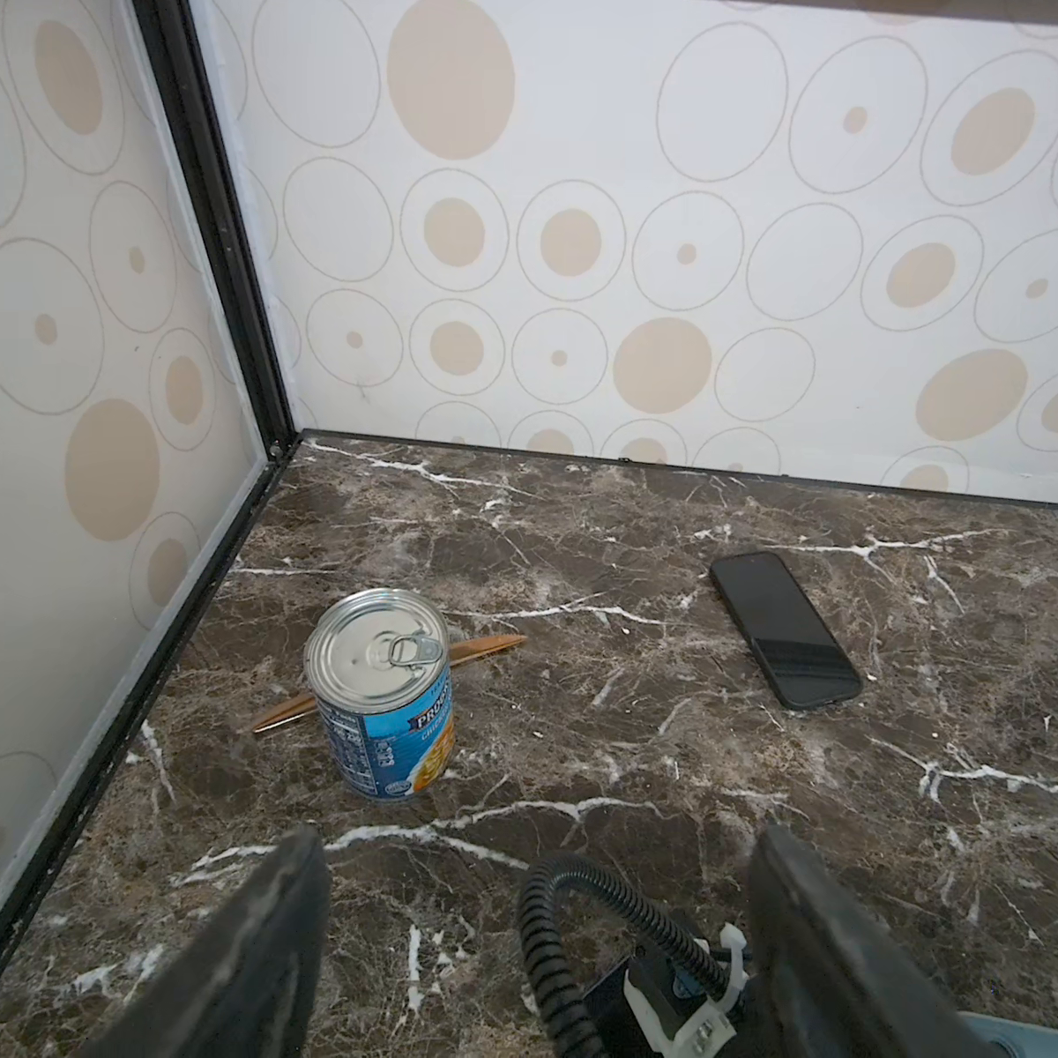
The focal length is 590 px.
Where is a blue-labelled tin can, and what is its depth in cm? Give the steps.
Pixel: (380, 706)
Endpoints: (374, 589), (383, 800)
Span in pixels = sqrt((383 - 374)^2 + (800 - 589)^2) = 211 px
Physical span ≈ 13.0 cm
Depth = focal length * physical span / span in pixels = 590 * 13.0 / 211 = 36.4 cm
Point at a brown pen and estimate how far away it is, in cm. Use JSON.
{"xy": [486, 646], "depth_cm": 49.2}
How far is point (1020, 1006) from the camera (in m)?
0.346
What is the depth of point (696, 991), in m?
0.249
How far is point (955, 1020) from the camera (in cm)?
6.1
